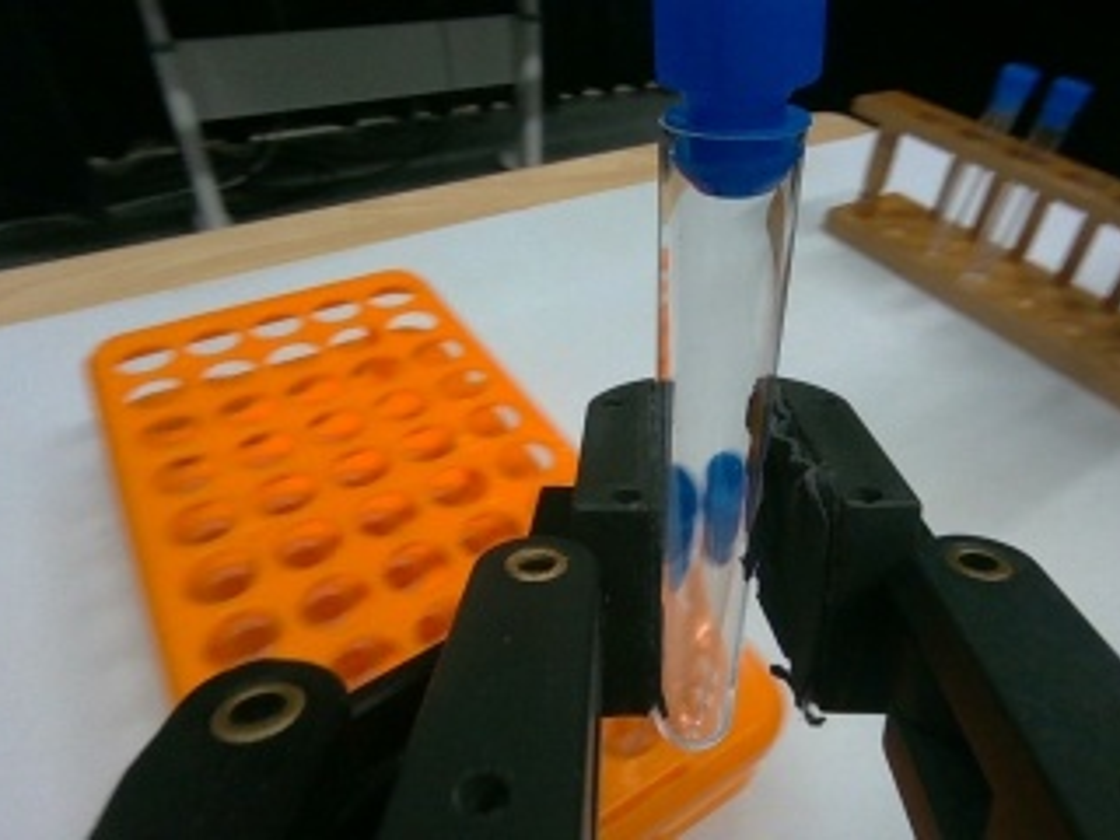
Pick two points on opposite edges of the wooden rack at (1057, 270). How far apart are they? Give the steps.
Physical size ≈ 9.1 cm
Opposite edges: (1026, 348), (1097, 173)
Size in the image = √((1097 − 1026)² + (348 − 173)²) = 189 px
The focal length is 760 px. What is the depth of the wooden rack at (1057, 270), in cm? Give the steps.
Distance = focal length × physical size / size in the image = 760 × 9.1 / 189 = 36.6 cm
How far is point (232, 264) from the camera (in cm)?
44.1
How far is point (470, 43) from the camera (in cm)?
173.5
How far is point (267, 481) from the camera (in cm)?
22.8
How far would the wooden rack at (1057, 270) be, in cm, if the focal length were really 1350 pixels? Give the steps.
Distance = focal length × physical size / size in the image = 1350 × 9.1 / 189 = 65.0 cm
